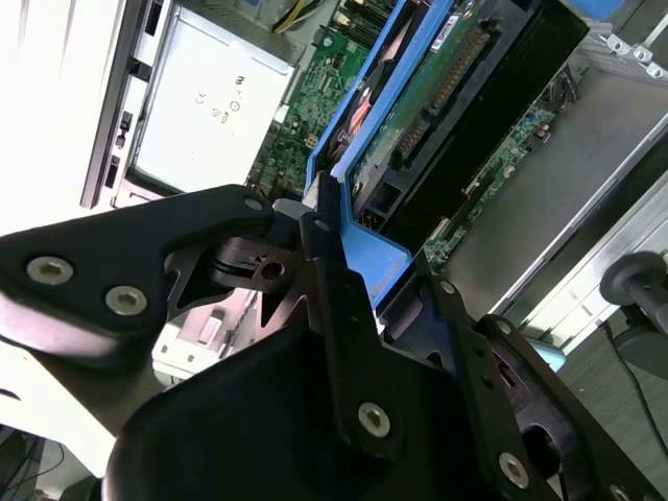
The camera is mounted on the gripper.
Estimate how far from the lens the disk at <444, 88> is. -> 123 mm.
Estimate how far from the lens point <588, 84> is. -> 393 mm.
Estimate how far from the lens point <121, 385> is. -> 66 mm.
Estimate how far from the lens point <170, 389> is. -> 62 mm.
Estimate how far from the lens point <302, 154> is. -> 440 mm.
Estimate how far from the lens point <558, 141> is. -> 397 mm.
